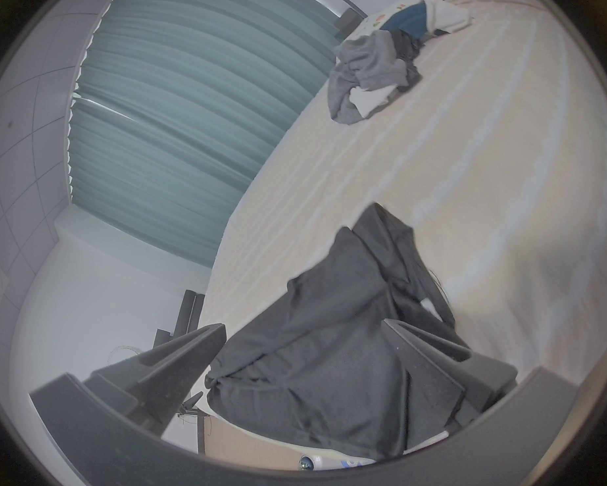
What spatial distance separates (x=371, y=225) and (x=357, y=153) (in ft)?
0.577

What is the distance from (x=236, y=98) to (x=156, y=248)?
2254 mm

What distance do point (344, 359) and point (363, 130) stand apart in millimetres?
374

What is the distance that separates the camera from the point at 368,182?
23.1cm

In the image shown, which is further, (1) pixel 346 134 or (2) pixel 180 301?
(2) pixel 180 301

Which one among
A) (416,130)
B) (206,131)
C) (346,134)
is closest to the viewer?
(416,130)

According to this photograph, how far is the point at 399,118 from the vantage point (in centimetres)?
22.2

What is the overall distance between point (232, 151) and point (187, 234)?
1262mm

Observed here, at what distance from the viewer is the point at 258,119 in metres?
1.233

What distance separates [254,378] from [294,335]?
0.130 metres

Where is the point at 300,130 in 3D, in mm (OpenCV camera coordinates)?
(-15, -563, 758)

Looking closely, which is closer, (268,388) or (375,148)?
(268,388)

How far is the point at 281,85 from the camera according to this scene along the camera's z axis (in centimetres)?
106.0

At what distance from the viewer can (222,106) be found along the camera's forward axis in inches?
43.14

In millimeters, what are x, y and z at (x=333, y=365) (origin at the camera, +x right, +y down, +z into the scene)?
(30, 121, 147)

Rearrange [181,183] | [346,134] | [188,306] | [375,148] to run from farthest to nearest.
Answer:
[188,306] > [181,183] > [346,134] > [375,148]

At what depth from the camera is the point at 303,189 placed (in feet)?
1.325

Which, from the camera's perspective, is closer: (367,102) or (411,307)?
(411,307)

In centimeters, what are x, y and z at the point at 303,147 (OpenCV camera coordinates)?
(0.0, -34.3, 56.7)

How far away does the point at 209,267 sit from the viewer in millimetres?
2447

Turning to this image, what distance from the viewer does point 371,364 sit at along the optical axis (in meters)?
0.119

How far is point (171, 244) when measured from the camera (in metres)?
2.018

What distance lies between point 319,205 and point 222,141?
1.506 meters
